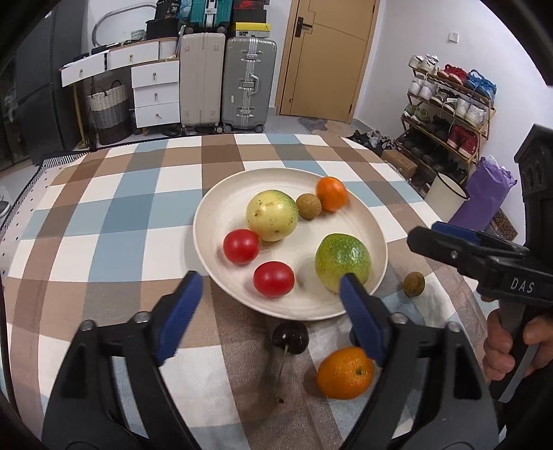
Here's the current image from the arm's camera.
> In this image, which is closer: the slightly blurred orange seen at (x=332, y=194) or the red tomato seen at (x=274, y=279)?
Pretty sure it's the red tomato.
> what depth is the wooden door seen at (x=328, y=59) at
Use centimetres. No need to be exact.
The depth is 163 centimetres.
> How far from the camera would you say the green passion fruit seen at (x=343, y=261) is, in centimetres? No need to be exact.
15 centimetres from the camera.
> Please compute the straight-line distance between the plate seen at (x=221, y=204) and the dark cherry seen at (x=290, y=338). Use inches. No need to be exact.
They're about 6 inches apart.
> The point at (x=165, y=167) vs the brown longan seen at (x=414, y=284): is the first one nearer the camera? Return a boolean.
false
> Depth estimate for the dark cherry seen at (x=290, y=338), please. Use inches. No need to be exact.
That's 5 inches.
